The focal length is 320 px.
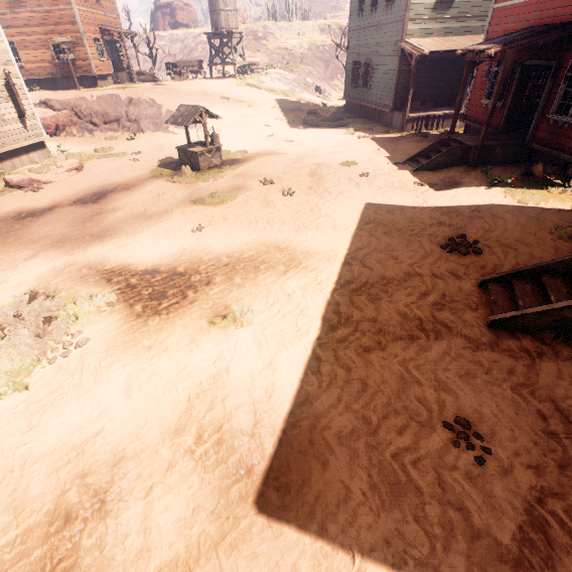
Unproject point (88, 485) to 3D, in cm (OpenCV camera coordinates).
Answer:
(-221, 223, 355)

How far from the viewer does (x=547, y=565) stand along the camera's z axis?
2.98 meters

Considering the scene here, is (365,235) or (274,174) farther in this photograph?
(274,174)

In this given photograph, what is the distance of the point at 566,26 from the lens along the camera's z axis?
9.73 m

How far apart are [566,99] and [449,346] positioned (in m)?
10.2

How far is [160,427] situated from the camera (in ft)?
13.4

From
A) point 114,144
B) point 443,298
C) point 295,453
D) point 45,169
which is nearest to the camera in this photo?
point 295,453

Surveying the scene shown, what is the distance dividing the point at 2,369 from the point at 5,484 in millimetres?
1924

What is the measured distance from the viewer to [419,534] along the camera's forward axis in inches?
124

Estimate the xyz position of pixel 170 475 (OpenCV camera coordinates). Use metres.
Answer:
(-1.30, 2.12, 3.61)

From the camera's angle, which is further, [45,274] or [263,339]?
[45,274]

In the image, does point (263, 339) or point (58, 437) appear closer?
point (58, 437)

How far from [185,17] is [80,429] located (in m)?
67.1

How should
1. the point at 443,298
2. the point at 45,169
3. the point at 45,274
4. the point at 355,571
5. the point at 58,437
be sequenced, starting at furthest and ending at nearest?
1. the point at 45,169
2. the point at 45,274
3. the point at 443,298
4. the point at 58,437
5. the point at 355,571

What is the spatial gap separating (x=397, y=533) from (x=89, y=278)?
692 centimetres

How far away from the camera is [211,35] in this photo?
28205mm

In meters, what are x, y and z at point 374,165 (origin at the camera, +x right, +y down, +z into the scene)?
(3.45, -4.76, 12.76)

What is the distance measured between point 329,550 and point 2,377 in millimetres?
5145

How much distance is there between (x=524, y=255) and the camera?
22.6 feet

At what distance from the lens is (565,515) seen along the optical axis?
10.7 feet

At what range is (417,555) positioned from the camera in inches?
119

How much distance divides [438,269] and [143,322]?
587 centimetres

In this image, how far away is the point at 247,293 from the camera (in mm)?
6290
